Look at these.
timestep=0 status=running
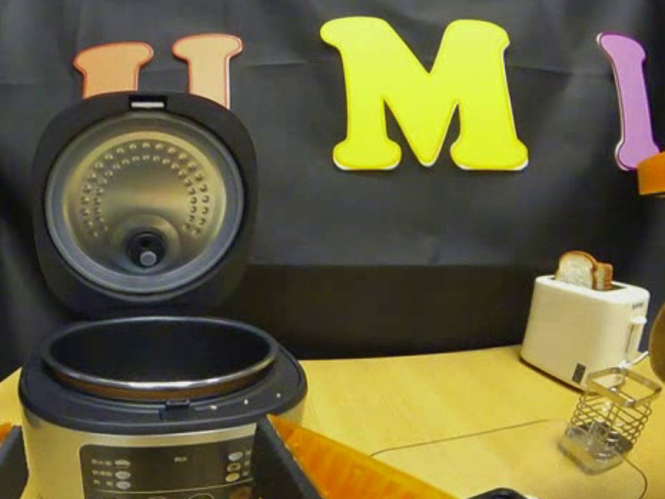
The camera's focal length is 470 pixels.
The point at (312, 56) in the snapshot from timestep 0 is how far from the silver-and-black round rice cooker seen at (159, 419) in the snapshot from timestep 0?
26.1 inches
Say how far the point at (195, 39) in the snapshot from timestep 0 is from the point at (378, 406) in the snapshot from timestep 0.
28.4 inches
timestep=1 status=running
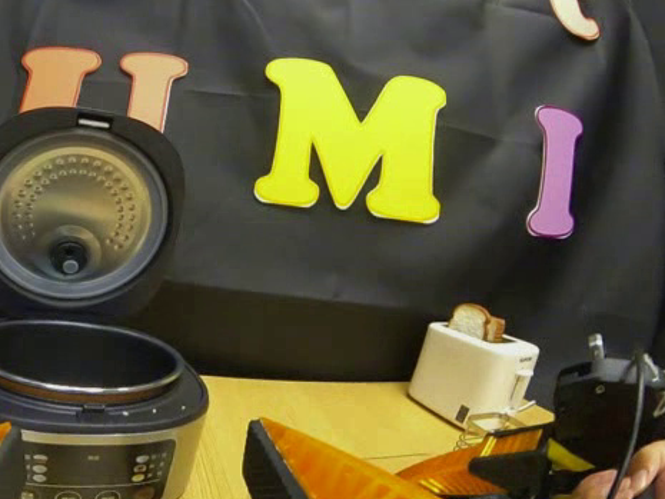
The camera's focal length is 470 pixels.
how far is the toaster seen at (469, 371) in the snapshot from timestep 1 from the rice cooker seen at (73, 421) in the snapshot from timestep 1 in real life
Around 23.4 inches.
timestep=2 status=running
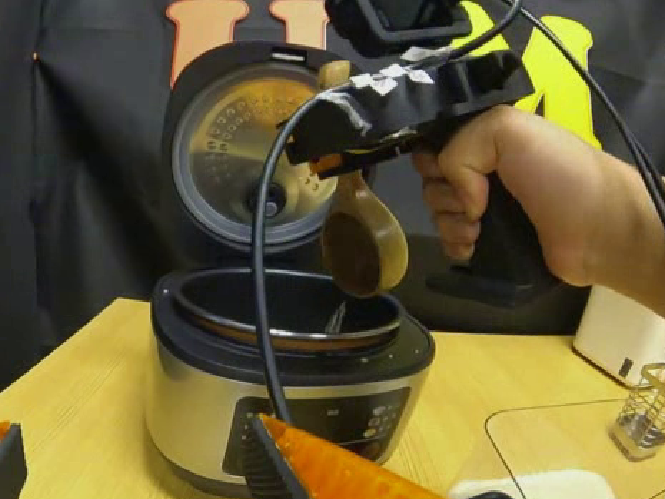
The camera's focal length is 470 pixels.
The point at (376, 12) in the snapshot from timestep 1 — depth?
Roughly 30.3 inches from the viewpoint.
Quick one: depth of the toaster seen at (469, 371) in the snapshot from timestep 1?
Its depth is about 26.8 inches.
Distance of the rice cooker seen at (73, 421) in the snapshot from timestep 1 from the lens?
9.2 inches from the camera.
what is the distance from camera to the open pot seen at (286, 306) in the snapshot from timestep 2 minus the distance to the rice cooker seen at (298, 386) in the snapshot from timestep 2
The open pot seen at (286, 306) in the snapshot from timestep 2 sits 7.6 inches further back.
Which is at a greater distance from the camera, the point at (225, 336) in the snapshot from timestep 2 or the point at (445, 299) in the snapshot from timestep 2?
The point at (445, 299) in the snapshot from timestep 2, by depth.
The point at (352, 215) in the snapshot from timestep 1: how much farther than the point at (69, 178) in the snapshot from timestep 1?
15.9 inches farther.
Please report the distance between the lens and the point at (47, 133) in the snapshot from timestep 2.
Its depth is about 27.2 inches.
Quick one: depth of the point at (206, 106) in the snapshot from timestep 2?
15.0 inches.
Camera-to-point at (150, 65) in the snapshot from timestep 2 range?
27.5 inches, roughly.
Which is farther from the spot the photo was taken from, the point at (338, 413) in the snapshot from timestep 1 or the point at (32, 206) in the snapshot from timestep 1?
The point at (338, 413) in the snapshot from timestep 1, by depth.
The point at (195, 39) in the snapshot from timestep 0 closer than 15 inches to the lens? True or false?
False.
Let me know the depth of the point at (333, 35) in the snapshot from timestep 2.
28.1 inches or so.
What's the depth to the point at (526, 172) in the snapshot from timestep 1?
I'd estimate 33.0 inches.
